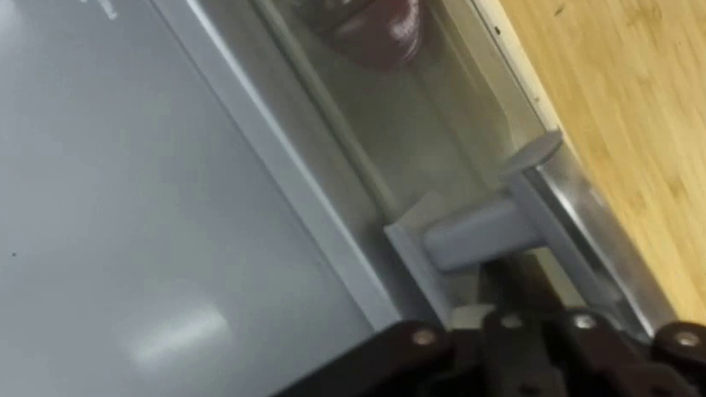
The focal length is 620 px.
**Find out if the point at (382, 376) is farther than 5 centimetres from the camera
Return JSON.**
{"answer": true}

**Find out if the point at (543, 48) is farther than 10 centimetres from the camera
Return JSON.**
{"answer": true}

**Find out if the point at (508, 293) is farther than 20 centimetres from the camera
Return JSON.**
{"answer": false}

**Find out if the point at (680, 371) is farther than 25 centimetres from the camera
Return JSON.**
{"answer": false}

